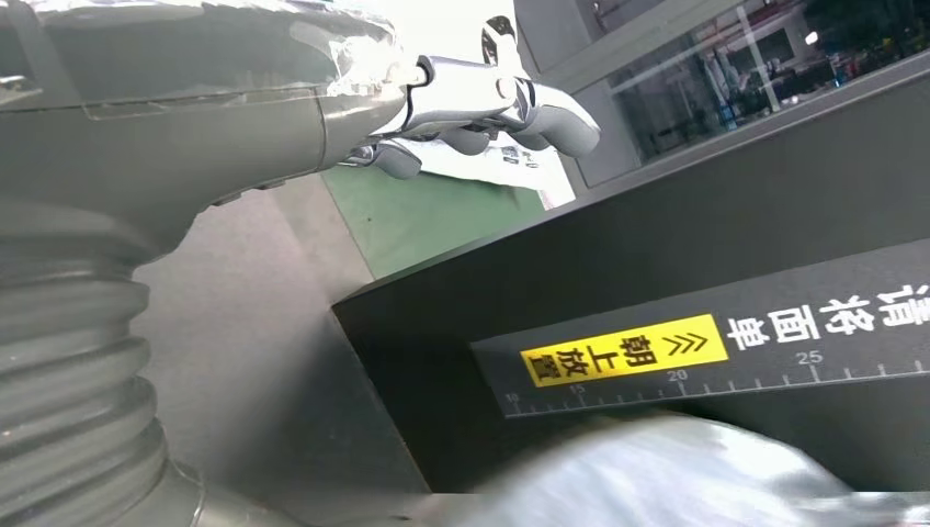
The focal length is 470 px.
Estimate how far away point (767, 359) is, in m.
0.16
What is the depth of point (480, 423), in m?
0.24
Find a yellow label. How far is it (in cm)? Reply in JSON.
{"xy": [679, 343], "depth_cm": 17.7}
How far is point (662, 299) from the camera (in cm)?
17.4
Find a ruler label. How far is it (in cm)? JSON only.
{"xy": [821, 323], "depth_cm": 15.1}
